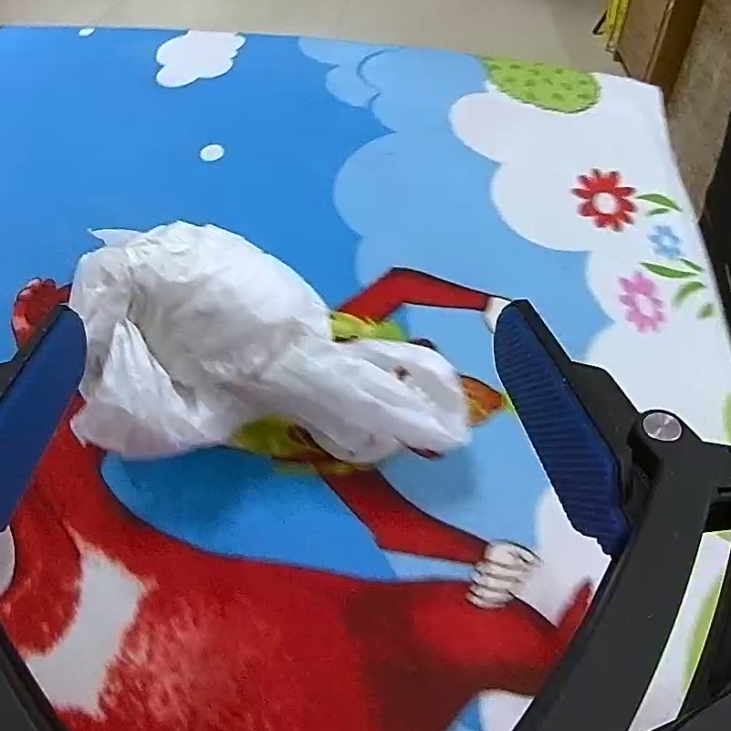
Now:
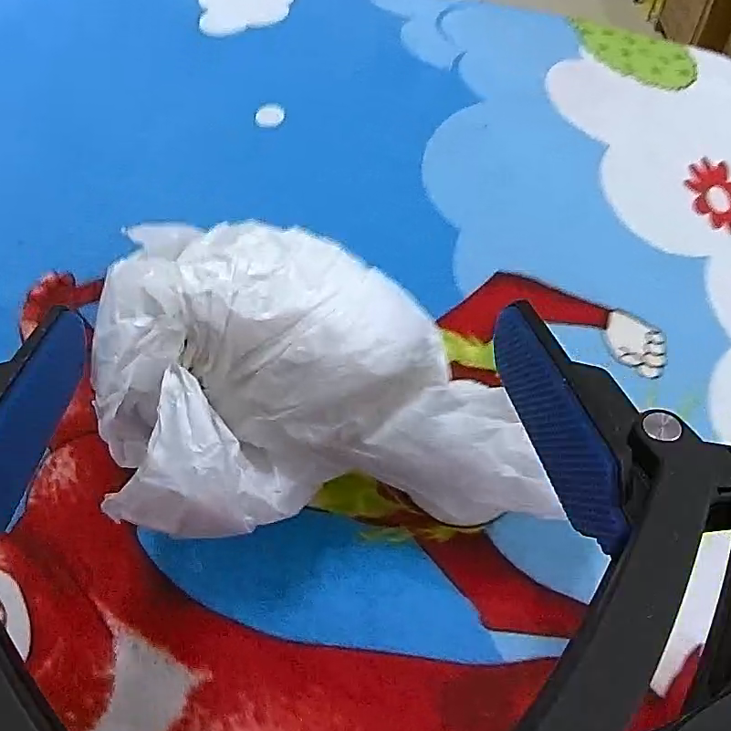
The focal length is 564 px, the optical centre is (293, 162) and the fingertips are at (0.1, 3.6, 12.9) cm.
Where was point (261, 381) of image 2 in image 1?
[183, 328]
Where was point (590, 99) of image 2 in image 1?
[490, 125]
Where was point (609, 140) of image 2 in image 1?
[502, 158]
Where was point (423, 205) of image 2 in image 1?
[333, 217]
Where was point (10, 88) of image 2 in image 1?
out of view
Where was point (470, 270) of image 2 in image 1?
[369, 267]
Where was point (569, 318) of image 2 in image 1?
[455, 303]
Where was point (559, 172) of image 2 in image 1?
[455, 187]
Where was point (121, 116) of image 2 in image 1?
[91, 154]
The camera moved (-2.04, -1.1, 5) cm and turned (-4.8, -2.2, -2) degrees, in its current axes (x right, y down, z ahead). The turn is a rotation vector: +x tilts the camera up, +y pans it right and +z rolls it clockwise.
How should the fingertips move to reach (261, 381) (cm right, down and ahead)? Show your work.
Match in image 1: (183, 328)
Lens distortion: small
Without the rotation = (183, 328) rotated by (4.8, 2.2, 2) degrees = (203, 273)
Disparity in y = 273 - 381 = -108 px
Pixels from centre = 273 - 162 = 111 px
Depth = (focal length × move down - pixels from centre × move ahead) / disparity = (564 × (-1.1) - 111 × 5) / (-108) = (-620.4 - 555) / (-108) = -1175.4 / (-108) = 10.9 cm
Right of the camera ≈ -0.6 cm
Down from the camera ≈ 4.5 cm
Offset = (right, down, depth) - fingertips = (-0.6, 4.5, 10.9) - (0.1, 3.6, 12.9) = (-0.7, 0.9, -2.0) cm
If I closed now, would that point be between the fingertips? yes
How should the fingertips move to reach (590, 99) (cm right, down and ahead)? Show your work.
Match in image 1: (490, 125)
Lens distortion: too large to triangulate
Estimated depth ≈ 24.0 cm
Right of the camera ≈ 14.1 cm
Down from the camera ≈ -3.0 cm
Offset = (right, down, depth) - fingertips = (14.1, -3.0, 24.0) - (0.1, 3.6, 12.9) = (14.0, -6.6, 11.1) cm
If I closed now, would that point be between the fingertips? no
